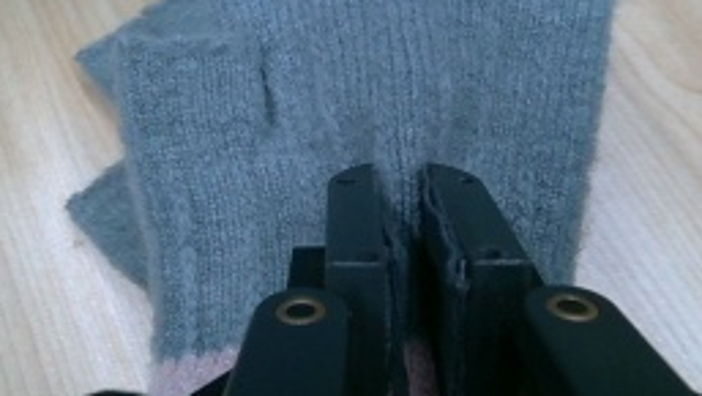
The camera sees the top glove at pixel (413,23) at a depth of 109 millimeters.
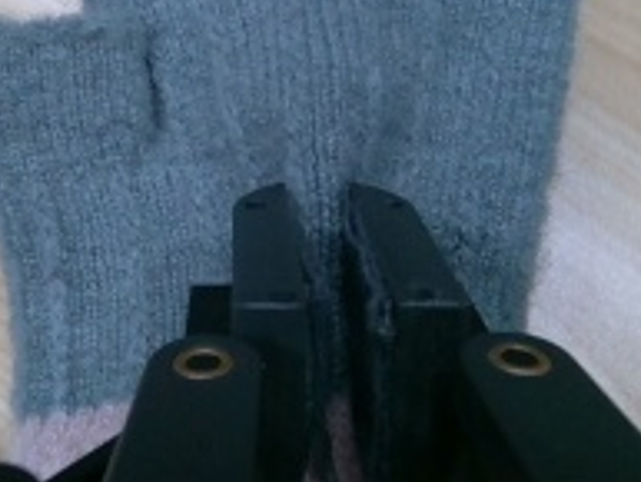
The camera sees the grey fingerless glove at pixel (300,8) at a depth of 106 millimeters.
